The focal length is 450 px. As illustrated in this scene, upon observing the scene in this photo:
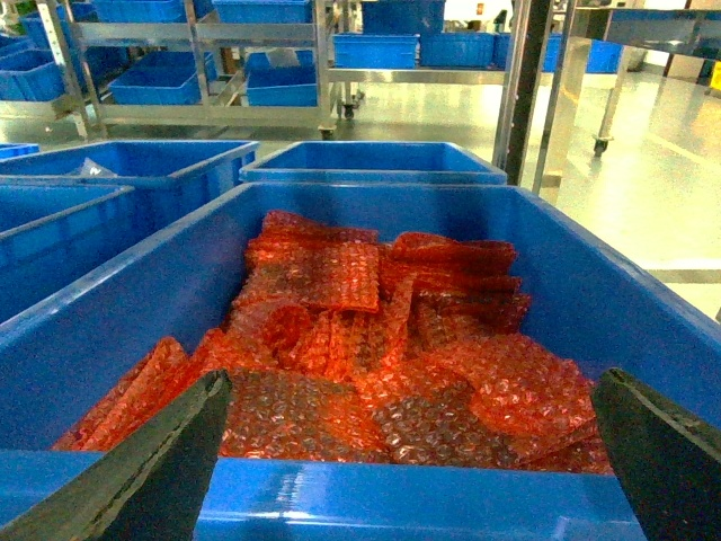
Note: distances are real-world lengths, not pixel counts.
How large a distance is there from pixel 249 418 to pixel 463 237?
40.1 centimetres

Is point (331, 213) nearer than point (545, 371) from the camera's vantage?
No

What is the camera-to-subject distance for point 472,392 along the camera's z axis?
28.5 cm

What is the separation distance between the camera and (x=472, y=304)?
459 mm

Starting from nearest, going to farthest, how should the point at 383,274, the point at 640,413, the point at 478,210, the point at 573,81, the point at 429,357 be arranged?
1. the point at 640,413
2. the point at 429,357
3. the point at 383,274
4. the point at 478,210
5. the point at 573,81

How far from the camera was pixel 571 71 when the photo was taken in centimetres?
74.2

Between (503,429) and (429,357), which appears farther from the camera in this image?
(429,357)

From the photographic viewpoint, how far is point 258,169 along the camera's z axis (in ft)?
1.934

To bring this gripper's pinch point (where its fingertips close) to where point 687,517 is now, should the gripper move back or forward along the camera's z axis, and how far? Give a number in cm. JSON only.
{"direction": "back", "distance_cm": 2.5}

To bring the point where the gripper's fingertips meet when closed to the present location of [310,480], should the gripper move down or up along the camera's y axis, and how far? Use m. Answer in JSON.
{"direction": "down", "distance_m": 0.035}

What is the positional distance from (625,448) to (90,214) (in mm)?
535

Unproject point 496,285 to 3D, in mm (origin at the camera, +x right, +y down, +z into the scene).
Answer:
(135, 6, 472)

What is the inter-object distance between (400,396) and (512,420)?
6.9 cm

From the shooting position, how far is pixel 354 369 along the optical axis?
0.336 metres

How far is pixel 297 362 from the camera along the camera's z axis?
1.074 ft

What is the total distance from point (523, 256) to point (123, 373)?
388mm

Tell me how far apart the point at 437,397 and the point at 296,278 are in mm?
220

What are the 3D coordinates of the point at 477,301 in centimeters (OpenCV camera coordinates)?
(11.2, 2.2, 46.3)

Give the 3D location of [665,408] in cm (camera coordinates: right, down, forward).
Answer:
(5.7, 2.5, 8.6)

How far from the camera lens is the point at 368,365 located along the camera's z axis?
34.0cm

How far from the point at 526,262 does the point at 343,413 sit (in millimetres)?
284

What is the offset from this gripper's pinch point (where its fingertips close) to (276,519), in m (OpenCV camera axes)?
(-0.034, 0.042, 0.021)

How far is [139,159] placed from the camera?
3.296 feet

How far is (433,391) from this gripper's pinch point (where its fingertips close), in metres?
0.194

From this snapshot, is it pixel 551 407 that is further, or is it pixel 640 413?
pixel 551 407

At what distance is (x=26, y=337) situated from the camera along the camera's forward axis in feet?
0.706

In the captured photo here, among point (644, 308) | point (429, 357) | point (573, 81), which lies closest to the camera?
point (644, 308)
